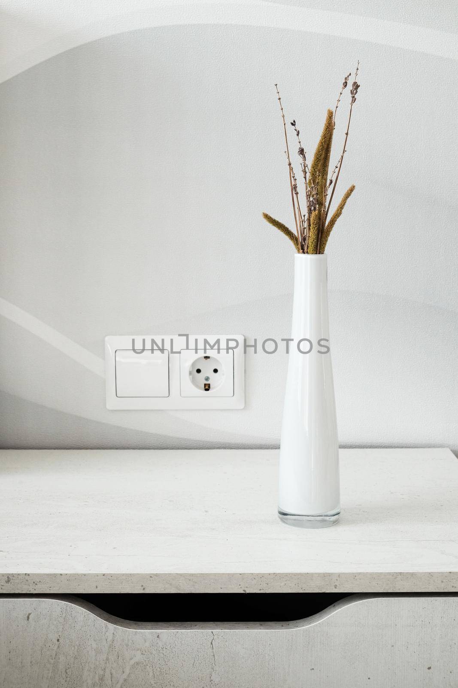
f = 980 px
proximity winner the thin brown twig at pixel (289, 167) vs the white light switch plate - The thin brown twig.
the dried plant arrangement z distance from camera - 916 mm.
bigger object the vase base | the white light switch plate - The white light switch plate.
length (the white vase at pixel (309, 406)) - 262 mm.
